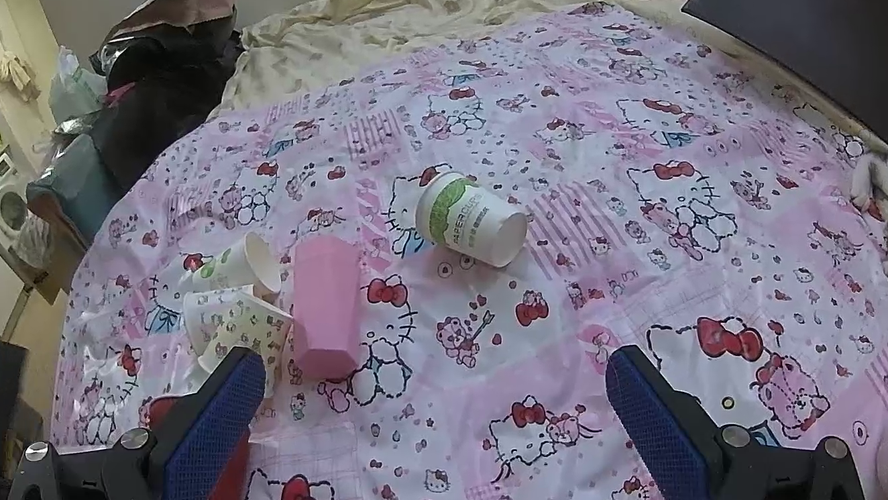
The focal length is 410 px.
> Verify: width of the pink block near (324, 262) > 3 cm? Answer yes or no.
yes
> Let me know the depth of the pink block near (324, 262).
13.9 in
